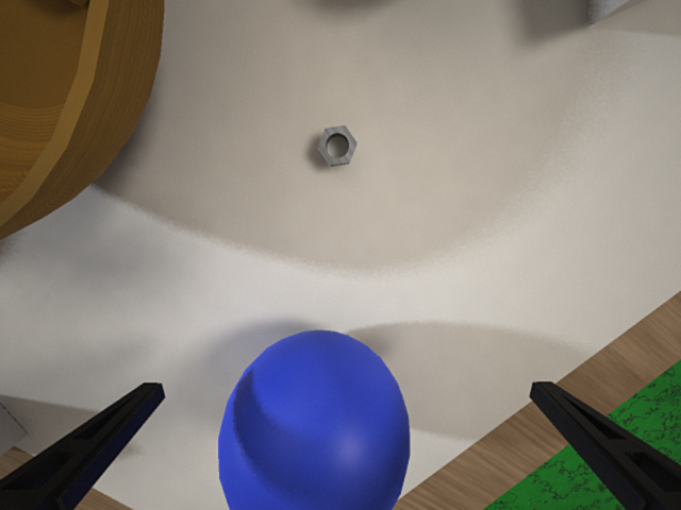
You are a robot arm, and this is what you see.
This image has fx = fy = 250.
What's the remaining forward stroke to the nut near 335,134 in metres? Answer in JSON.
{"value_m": 0.044}
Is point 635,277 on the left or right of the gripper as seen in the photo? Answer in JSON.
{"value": "right"}
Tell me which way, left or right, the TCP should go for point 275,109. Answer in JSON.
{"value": "left"}
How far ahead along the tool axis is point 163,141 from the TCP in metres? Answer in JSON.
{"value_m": 0.049}
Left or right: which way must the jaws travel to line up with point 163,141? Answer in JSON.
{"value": "left"}
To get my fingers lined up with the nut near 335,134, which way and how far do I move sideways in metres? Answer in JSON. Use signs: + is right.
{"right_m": -0.004}
